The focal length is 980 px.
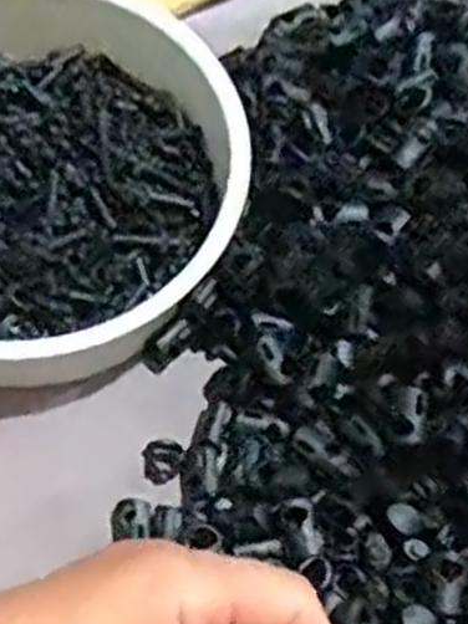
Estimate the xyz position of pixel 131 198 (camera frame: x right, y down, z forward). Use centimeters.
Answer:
(-3.9, -4.2, 37.6)

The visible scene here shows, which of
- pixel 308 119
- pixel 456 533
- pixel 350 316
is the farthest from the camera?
pixel 308 119

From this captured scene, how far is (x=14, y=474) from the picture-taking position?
0.334m

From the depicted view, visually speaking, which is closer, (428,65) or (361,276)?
(361,276)

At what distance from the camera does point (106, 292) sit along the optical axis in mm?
363

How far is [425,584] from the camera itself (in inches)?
12.40

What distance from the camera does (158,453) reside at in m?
0.345

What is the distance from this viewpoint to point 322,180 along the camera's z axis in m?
0.374

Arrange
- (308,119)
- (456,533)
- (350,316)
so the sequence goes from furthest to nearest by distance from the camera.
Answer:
(308,119)
(350,316)
(456,533)

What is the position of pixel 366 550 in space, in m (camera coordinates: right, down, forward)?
(0.044, 0.079, 0.324)

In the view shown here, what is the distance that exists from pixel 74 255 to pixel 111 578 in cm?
15.1

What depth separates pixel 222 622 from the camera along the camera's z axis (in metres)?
0.258

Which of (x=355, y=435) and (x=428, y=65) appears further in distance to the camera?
(x=428, y=65)

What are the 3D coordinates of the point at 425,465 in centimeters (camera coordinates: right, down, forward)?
(6.3, 5.1, 33.1)

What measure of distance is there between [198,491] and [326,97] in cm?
16.4

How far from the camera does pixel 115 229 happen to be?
370mm

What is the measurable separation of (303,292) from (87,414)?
89mm

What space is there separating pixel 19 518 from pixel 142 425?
2.28 inches

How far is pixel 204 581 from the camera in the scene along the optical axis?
253mm

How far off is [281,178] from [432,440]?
0.112 meters

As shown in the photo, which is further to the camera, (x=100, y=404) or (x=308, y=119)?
(x=308, y=119)

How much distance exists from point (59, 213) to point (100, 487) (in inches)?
4.11

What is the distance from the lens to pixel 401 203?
36.6 cm
